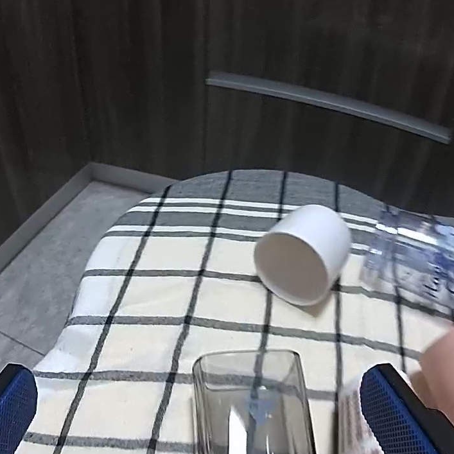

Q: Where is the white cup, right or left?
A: right
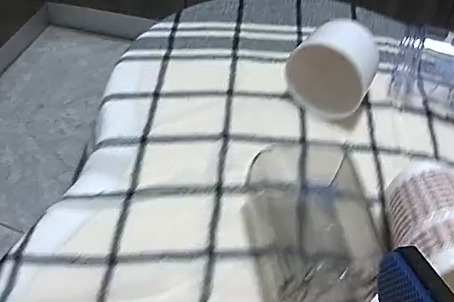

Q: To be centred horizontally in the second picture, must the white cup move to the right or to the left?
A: left
